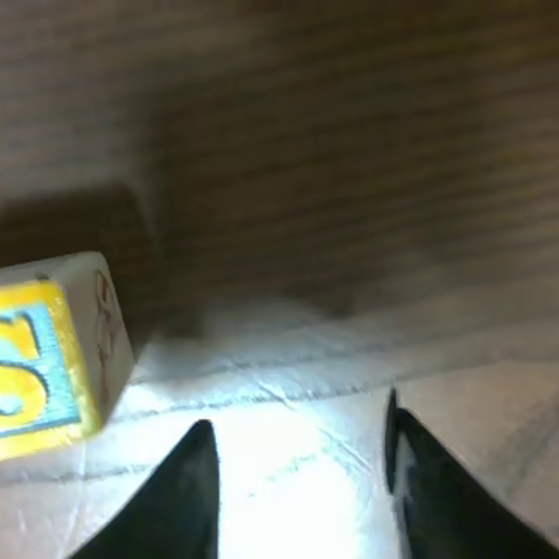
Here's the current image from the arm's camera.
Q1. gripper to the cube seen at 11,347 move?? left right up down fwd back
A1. left by 1.9 inches; up by 1.0 inches; back by 0.0 inches

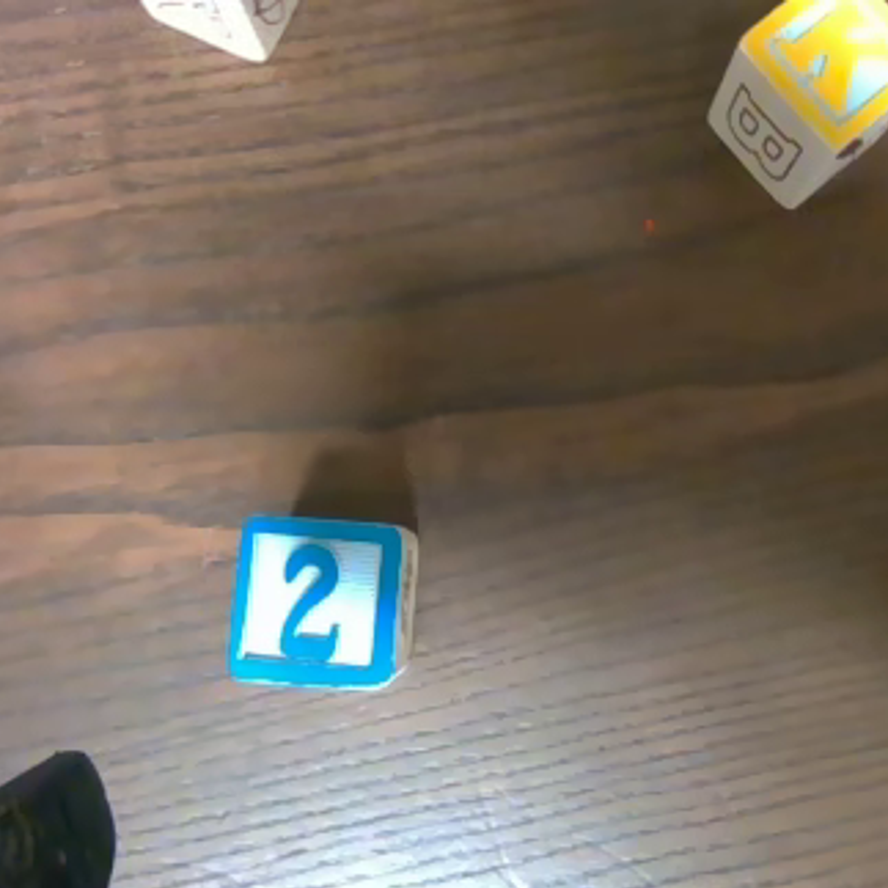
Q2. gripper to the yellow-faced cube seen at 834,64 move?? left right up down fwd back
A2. right by 2.3 inches; up by 3.0 inches; forward by 5.0 inches

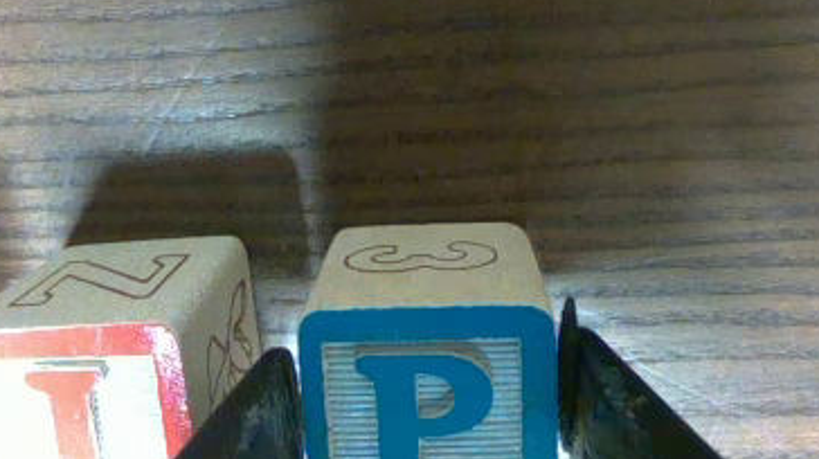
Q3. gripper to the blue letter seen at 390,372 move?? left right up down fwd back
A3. left by 0.1 inches; up by 0.5 inches; back by 0.3 inches

